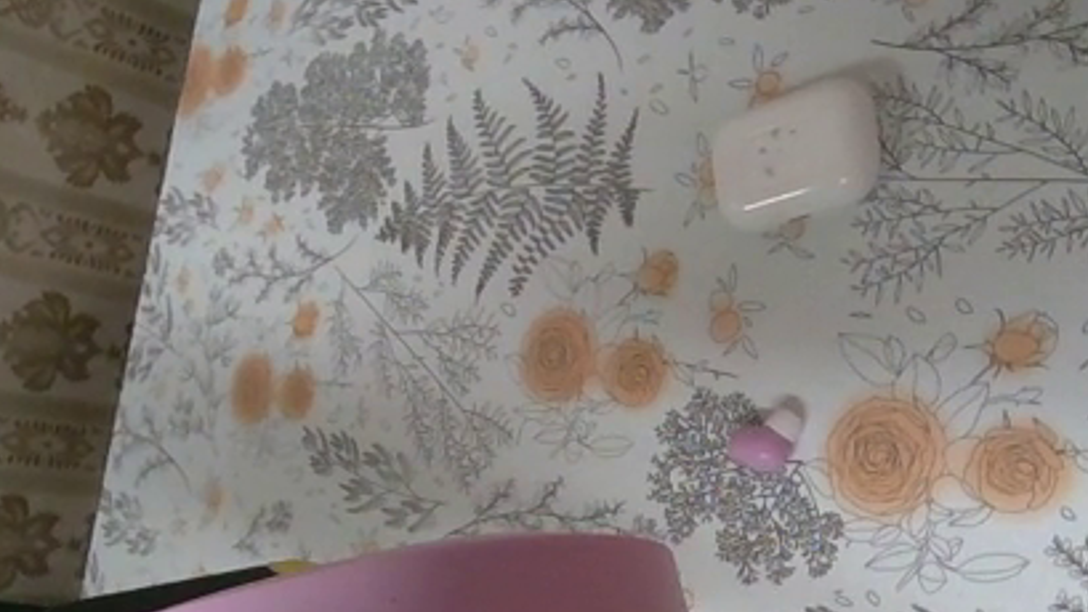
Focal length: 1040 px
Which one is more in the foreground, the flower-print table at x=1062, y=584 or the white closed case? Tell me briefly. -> That's the flower-print table.
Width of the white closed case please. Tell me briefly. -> That'd be about 5.8 centimeters.
